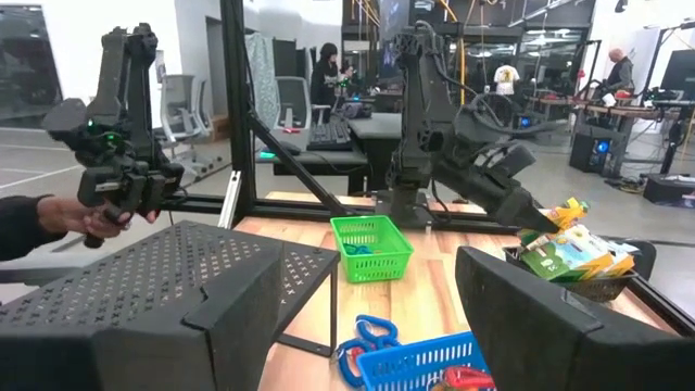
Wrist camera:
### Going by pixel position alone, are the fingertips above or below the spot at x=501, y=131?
below

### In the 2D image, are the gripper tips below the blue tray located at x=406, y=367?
no

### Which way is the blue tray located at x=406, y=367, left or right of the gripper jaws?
right

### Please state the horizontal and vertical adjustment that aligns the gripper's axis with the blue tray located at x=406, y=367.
5.3 centimetres right and 23.4 centimetres down

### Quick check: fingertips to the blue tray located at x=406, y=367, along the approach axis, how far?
18.0 centimetres

